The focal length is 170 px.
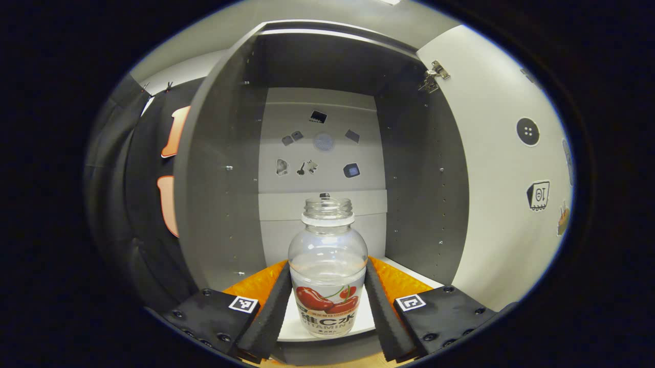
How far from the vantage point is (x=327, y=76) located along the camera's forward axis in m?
0.375

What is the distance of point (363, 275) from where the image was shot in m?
0.108

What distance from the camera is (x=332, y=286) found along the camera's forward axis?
0.312 feet

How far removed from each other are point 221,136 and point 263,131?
26.2 cm

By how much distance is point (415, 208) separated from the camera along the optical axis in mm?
325

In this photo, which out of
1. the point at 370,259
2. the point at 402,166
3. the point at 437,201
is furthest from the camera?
the point at 402,166

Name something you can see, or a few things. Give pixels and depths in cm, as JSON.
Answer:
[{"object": "uncapped bottle", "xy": [327, 276], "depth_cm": 9.8}]

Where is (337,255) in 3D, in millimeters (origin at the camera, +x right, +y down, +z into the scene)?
(8, 56, 104)

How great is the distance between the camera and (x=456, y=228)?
207mm

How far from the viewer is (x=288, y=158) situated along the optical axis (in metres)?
0.407

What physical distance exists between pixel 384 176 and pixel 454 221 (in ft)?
0.874

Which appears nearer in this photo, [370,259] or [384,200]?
[370,259]

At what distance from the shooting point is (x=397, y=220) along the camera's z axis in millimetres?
388

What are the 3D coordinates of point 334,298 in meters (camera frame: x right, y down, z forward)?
(0.007, 0.096, 0.095)

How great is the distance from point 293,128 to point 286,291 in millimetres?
426

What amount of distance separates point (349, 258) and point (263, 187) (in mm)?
328

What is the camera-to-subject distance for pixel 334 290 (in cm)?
9.5

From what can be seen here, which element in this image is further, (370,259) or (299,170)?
(299,170)
